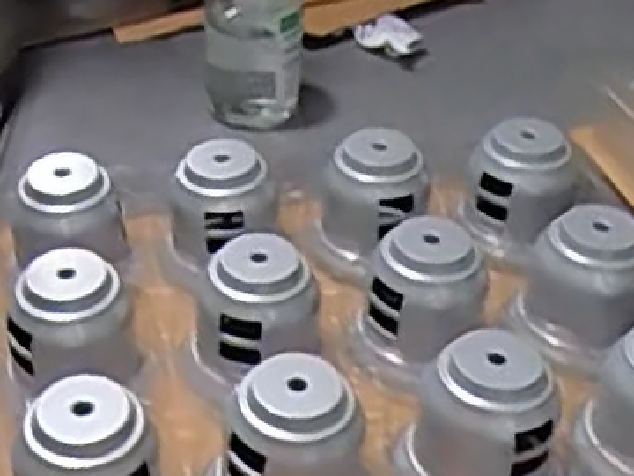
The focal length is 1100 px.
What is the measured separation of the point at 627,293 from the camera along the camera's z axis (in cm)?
68.8

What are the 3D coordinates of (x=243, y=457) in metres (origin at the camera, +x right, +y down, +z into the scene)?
(-0.037, 0.110, 0.557)

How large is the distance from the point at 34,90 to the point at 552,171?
42.5 centimetres

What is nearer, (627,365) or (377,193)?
(627,365)

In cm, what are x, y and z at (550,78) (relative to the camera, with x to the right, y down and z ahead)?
(24.8, -17.1, 119.2)

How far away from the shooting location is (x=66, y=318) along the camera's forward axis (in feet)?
1.977

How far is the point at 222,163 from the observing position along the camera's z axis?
719 mm

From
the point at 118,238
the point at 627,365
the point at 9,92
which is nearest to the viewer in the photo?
the point at 627,365

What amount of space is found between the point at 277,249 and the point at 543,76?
62.5cm

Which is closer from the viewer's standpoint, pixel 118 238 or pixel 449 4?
pixel 118 238

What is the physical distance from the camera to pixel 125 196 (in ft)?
2.518

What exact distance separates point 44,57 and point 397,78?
35.0 cm

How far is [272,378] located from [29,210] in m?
0.226

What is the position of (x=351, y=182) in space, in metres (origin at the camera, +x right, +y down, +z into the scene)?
(0.023, -0.037, 0.741)

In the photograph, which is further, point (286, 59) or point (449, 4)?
point (449, 4)

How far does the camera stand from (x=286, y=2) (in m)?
0.859

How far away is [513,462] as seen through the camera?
1.909ft

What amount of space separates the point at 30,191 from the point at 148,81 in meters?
0.308

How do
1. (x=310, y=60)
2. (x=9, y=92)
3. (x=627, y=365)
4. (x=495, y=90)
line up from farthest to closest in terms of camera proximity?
1. (x=495, y=90)
2. (x=310, y=60)
3. (x=9, y=92)
4. (x=627, y=365)

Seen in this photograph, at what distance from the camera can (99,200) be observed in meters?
0.697

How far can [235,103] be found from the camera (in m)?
0.941

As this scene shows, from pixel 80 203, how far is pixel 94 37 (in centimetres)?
37.7

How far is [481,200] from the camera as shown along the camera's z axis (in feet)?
2.543
